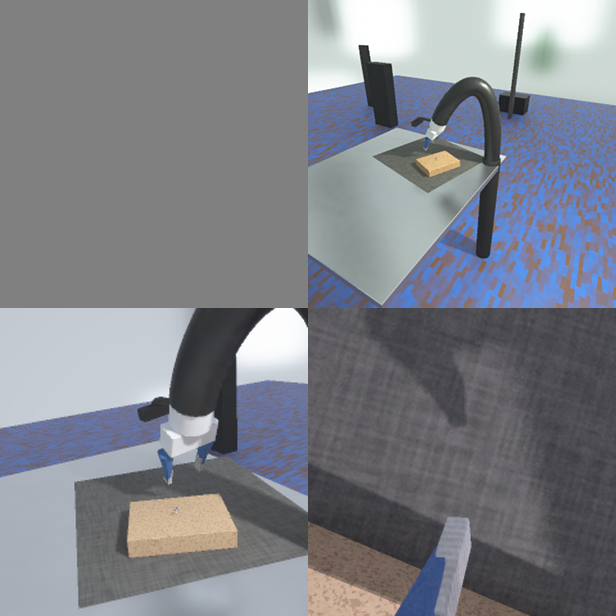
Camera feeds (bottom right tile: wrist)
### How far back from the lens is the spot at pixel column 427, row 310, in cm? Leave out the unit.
15.3

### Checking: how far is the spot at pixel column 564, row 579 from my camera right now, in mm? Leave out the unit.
166

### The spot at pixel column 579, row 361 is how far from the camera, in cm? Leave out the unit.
14.7

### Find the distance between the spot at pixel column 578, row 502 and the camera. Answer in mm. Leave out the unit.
159

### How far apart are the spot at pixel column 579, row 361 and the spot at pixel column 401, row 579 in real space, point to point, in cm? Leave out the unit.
14.9

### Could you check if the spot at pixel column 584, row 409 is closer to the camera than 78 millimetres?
no

